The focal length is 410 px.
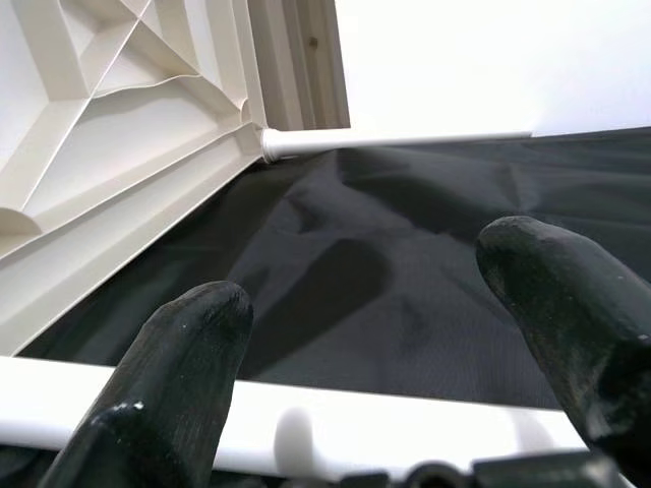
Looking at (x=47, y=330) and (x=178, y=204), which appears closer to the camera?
(x=47, y=330)

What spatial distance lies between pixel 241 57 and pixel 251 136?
9.8cm

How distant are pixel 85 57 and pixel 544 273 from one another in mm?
334

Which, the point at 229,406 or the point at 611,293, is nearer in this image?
the point at 611,293

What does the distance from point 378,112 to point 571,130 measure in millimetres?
262

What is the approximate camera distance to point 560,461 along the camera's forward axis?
6.0 cm

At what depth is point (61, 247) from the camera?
29.4 centimetres

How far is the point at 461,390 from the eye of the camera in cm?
19.6

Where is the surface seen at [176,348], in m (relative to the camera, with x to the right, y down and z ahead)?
(-0.025, 0.018, 0.068)

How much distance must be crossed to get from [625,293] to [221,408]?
0.07 m

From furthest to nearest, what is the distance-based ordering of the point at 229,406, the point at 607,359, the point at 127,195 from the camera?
the point at 127,195
the point at 229,406
the point at 607,359

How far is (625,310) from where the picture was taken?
60mm

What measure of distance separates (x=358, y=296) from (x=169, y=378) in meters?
0.22

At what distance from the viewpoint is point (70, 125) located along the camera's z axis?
11.06 inches

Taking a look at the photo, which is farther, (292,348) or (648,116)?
(648,116)

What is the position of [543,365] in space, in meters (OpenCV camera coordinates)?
(0.043, 0.025, 0.081)

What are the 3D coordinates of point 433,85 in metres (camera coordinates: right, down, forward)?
(0.155, -0.218, 0.584)

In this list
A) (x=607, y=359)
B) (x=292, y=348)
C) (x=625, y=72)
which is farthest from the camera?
(x=625, y=72)

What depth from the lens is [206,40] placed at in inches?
18.09

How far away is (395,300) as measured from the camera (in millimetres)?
275

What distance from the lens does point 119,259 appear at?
0.33 m

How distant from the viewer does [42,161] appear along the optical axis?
270mm
